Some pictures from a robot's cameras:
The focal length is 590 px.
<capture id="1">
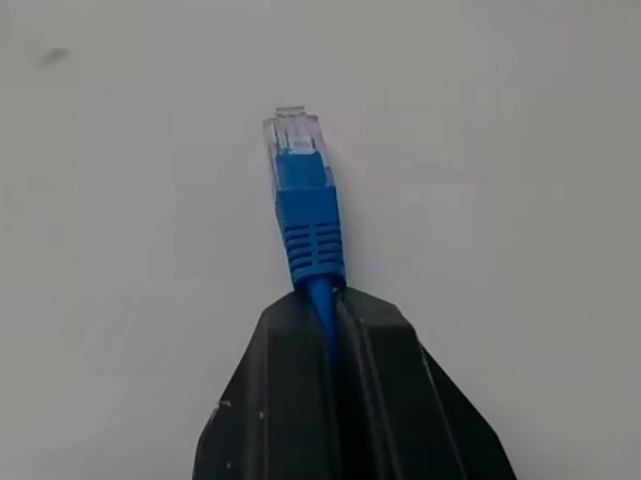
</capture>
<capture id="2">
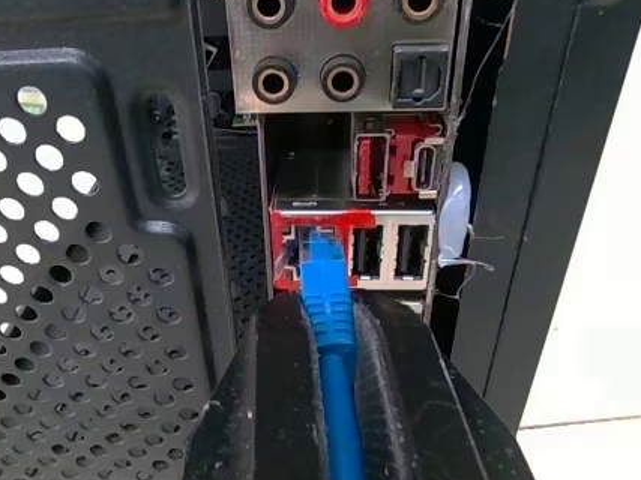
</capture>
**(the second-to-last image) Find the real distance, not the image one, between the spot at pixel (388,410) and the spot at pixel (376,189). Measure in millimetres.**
71

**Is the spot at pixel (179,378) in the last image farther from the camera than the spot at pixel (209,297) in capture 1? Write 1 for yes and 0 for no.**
1

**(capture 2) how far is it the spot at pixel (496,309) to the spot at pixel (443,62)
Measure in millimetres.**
55

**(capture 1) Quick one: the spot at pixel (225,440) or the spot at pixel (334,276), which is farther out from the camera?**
spot at pixel (334,276)

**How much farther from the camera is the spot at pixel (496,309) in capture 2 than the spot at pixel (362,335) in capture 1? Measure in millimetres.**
55

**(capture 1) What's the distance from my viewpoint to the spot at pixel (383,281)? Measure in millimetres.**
115

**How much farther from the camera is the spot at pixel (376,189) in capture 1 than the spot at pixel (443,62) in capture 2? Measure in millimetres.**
29

